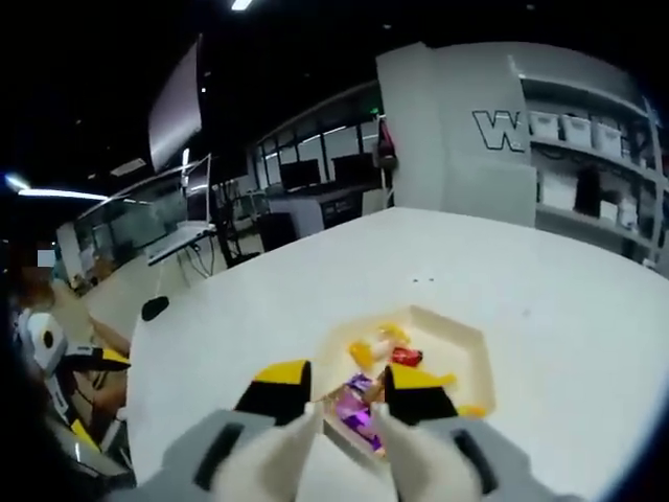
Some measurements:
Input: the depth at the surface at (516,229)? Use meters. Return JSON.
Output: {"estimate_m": 0.627}
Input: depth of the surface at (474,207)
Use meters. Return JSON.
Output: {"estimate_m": 2.025}
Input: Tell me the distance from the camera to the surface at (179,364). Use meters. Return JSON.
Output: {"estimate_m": 0.261}
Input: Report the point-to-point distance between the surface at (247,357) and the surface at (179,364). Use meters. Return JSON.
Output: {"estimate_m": 0.136}
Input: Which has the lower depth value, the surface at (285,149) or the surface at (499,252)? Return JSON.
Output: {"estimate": "surface at (499,252)"}
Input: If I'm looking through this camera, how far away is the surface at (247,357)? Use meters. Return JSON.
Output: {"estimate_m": 0.285}
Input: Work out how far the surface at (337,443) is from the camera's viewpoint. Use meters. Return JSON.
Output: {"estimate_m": 0.162}
